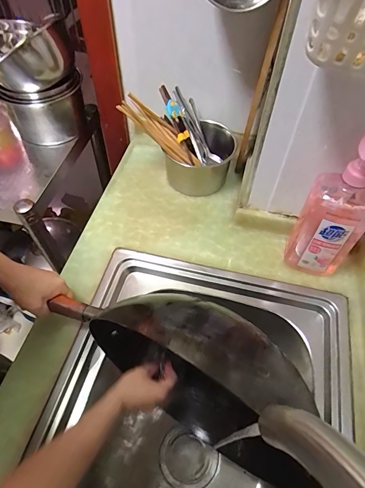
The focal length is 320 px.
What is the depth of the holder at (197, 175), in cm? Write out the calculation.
Endpoints: (203, 119), (203, 197)
Real span ≈ 16.8 cm
Span in pixels = 197 - 119 = 78 px
Depth = focal length · real span / span in pixels = 320 · 16.8 / 78 = 68.9 cm
